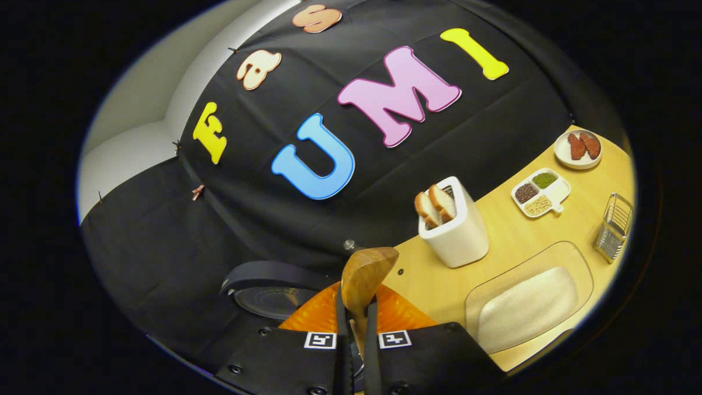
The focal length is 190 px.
the spot at pixel <460, 204> camera depth: 376mm
the spot at pixel <386, 305> camera depth: 94mm
the spot at pixel <455, 83> camera depth: 443mm
the spot at pixel <429, 158> camera depth: 587mm
